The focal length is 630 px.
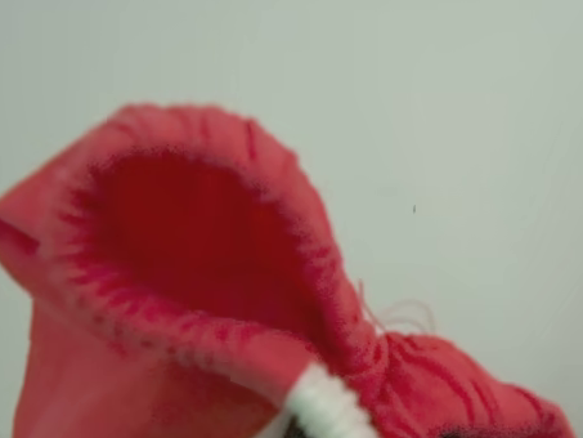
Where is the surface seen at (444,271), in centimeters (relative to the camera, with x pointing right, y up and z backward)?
(18.4, -6.2, -74.1)

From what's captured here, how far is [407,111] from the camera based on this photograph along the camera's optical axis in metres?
0.673

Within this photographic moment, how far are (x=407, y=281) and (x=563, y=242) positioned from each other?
0.247m

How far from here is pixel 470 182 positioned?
2.386ft

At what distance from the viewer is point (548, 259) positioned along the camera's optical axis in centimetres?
81.0

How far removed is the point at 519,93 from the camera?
72.5cm

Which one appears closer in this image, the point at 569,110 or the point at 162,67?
the point at 162,67

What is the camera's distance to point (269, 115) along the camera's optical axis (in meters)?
0.611

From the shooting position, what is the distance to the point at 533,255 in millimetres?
796

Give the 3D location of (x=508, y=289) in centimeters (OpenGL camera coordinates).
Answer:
(28.5, -9.0, -79.5)

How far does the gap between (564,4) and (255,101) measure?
0.379 metres

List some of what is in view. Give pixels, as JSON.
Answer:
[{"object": "clothing", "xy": [148, 361]}]

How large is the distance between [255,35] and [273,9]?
2.8 cm

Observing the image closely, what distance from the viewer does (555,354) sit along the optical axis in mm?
863

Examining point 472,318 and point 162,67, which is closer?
point 162,67

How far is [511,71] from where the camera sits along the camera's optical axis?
71.2 centimetres

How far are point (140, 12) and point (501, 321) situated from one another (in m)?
0.557
